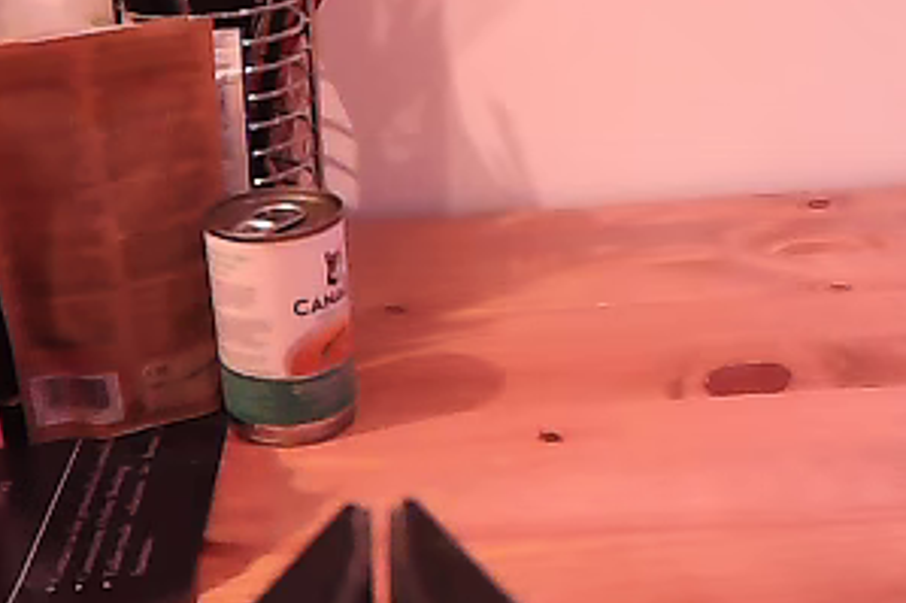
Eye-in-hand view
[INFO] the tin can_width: 0.052 metres
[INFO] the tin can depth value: 0.486 metres
